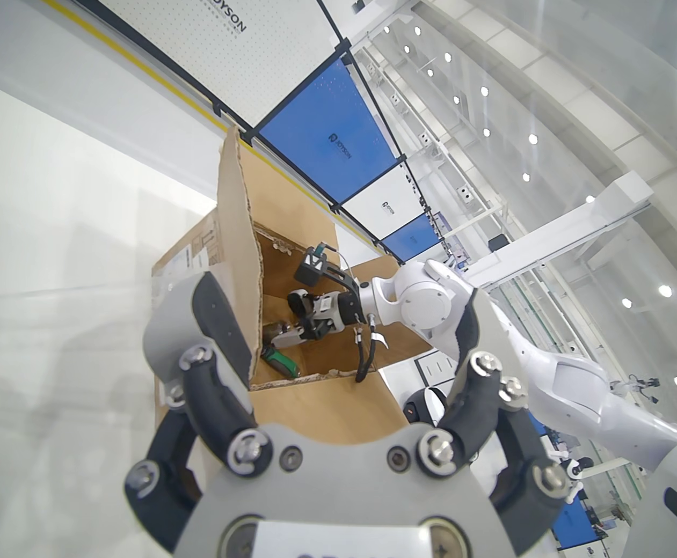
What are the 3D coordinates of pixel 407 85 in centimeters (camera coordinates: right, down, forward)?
(171.8, -485.3, 617.9)

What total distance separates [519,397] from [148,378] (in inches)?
15.48

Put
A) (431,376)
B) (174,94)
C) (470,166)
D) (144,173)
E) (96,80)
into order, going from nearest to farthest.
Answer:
1. (144,173)
2. (96,80)
3. (174,94)
4. (431,376)
5. (470,166)

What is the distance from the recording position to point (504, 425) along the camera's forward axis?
0.247 ft

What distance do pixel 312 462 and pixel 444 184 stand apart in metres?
7.055

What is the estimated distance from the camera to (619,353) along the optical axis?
14.771ft

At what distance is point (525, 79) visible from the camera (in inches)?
171.48

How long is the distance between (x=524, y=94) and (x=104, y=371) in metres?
6.863

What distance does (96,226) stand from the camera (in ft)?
1.159

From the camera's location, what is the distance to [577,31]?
3.470m

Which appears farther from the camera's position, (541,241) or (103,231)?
(541,241)

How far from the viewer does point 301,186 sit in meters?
2.799

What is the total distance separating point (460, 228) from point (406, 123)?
2.808 meters

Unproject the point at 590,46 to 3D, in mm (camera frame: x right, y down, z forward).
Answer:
(4087, -3784, 3460)

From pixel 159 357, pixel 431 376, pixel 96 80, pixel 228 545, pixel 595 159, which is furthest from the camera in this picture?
pixel 595 159

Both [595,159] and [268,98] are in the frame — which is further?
[595,159]

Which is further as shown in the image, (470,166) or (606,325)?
(470,166)

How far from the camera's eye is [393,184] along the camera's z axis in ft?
10.855

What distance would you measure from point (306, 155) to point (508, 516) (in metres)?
2.896

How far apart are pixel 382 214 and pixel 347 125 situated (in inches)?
60.22

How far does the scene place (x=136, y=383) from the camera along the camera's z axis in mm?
305

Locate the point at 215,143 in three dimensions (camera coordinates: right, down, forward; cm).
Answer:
(-91.2, -100.4, 187.1)

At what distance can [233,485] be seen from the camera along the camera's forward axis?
5.9cm
